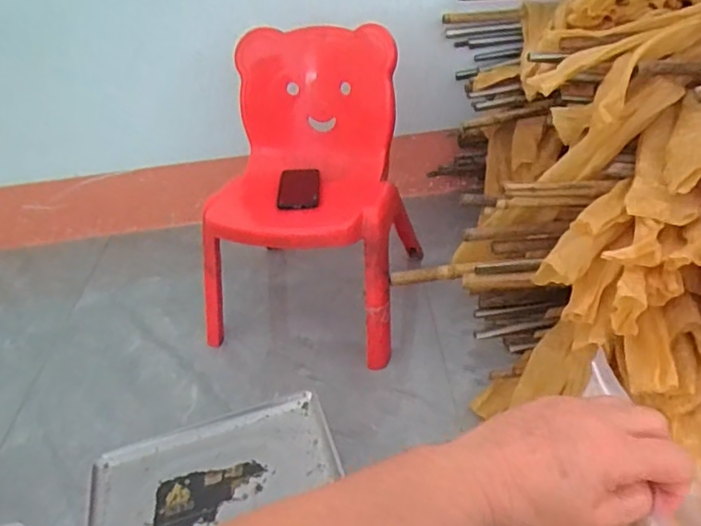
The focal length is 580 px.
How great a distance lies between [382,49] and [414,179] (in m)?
0.522

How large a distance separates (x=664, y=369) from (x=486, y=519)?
1.381 ft

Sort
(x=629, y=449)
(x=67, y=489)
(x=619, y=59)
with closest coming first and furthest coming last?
(x=629, y=449)
(x=619, y=59)
(x=67, y=489)

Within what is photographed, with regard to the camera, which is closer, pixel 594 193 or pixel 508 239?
pixel 594 193

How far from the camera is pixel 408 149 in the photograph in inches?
59.01

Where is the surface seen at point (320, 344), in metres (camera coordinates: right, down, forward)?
(-0.059, 0.160, 1.127)

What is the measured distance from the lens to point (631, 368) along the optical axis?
658mm

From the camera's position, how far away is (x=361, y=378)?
40.83 inches

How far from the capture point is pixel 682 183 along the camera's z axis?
2.270 feet

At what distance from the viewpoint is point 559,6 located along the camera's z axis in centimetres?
118.2

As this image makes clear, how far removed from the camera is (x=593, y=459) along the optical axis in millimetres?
306

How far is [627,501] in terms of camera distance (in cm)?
32.3

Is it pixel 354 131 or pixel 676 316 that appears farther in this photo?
pixel 354 131

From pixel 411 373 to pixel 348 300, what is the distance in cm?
22.1

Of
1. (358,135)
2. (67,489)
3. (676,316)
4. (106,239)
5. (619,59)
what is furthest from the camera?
(106,239)

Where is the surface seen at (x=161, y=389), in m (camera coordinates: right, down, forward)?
(-0.356, 0.238, 1.083)

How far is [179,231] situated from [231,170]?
30.2 cm

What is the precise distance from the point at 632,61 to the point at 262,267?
2.903 ft

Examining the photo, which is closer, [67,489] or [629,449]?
[629,449]

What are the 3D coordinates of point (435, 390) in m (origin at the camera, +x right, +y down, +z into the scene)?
(0.149, 0.223, 1.009)

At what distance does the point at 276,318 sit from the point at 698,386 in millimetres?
970

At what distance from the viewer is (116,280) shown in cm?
138.7

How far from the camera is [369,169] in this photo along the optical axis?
1117 mm
